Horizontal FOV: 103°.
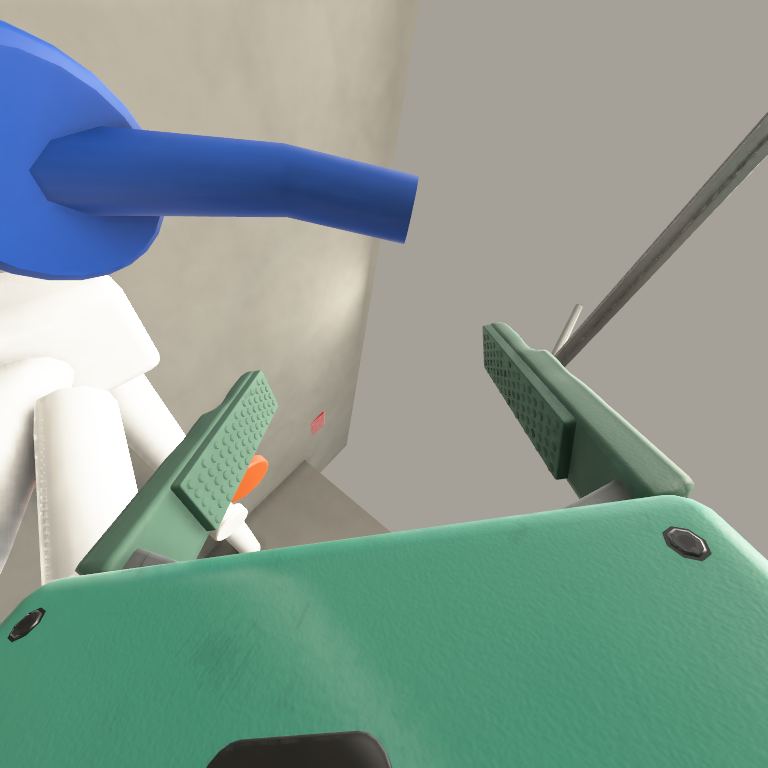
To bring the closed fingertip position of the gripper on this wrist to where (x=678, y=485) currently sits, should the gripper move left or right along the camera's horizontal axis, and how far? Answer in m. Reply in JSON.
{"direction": "right", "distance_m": 0.060}

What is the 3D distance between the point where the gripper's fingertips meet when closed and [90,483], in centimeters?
21.8

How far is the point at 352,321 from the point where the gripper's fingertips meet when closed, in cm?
108.8

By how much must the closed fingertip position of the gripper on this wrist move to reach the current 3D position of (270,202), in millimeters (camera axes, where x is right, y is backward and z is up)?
(-62, -34, 101)

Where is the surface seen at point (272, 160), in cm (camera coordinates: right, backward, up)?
(-6.3, -17.0, 12.5)

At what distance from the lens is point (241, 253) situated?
628mm

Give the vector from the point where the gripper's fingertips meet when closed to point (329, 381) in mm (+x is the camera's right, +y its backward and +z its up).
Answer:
(-236, -1193, 4)

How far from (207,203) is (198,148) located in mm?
25

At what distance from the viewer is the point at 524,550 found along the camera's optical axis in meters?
0.041

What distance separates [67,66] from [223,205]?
0.070 meters

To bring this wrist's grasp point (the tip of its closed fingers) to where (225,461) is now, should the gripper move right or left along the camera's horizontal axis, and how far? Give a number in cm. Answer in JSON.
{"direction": "left", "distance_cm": 5.1}

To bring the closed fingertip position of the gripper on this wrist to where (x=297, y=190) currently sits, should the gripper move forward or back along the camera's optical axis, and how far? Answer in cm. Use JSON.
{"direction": "forward", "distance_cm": 3.1}

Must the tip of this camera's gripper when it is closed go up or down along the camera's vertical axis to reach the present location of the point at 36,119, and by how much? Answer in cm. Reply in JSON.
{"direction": "up", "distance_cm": 10.6}

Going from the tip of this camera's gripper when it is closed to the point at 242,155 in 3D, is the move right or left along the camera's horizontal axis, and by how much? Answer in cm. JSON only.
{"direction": "left", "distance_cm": 7.1}

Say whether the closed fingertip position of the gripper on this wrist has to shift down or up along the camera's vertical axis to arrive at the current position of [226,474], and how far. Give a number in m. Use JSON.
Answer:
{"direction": "down", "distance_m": 0.039}

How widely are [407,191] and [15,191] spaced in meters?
0.185

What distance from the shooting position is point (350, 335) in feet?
4.117

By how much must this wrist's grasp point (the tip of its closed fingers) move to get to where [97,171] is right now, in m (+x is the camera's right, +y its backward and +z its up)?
(-0.131, 0.002, 0.094)

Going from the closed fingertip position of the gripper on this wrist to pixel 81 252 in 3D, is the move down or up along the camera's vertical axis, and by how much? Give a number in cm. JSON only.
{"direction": "up", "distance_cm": 6.4}

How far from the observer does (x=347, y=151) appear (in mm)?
706
